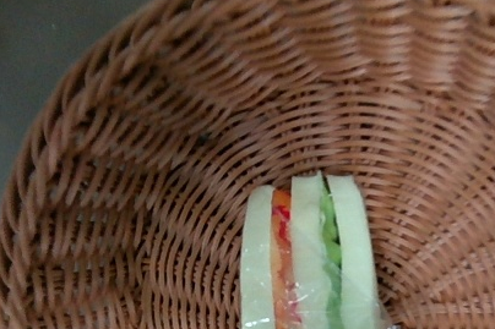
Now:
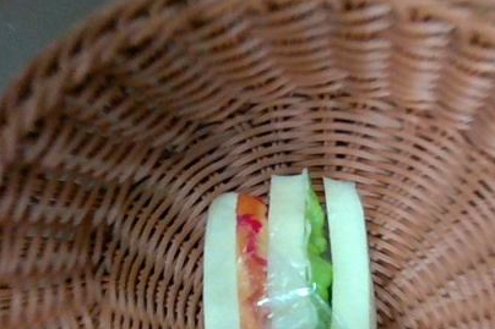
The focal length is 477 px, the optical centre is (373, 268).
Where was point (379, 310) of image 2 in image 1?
[404, 284]
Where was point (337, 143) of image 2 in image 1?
[362, 126]
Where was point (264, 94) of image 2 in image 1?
[292, 81]
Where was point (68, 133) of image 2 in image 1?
[114, 122]
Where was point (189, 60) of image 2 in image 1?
[225, 50]
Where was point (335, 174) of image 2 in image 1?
[360, 155]
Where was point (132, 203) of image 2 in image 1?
[170, 189]
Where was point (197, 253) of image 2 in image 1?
[232, 234]
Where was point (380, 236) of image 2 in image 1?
[404, 212]
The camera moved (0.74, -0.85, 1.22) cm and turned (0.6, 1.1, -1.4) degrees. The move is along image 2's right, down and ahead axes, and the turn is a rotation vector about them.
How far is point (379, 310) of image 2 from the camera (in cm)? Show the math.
Same point in image 1: (404, 284)
Lens distortion: small
Without the rotation = (404, 284) rotated by (-0.6, -1.1, 1.4) degrees = (394, 290)
Disparity in y = 290 − 310 = -20 px
Pixels from centre = 290 − 268 = 22 px
Depth = (focal length × move down − pixels from centre × move ahead) ÷ disparity = (477 × (-0.85) − 22 × 1.22) ÷ (-20) = (-405.45 − 26.84) ÷ (-20) = -432.29 ÷ (-20) = 21.6 cm
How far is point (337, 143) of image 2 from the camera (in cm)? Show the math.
Same point in image 1: (362, 126)
Lens distortion: small
Without the rotation = (362, 126) rotated by (-0.6, -1.1, 1.4) degrees = (356, 131)
Disparity in x = 356 − 337 = 19 px
Pixels from centre = 356 − 373 = -17 px
Depth = (focal length × move right − pixels from centre × move ahead) ÷ disparity = (477 × 0.74 − (-17) × 1.22) ÷ 19 = (352.98 − (-20.74)) ÷ 19 = 373.72 ÷ 19 = 19.7 cm
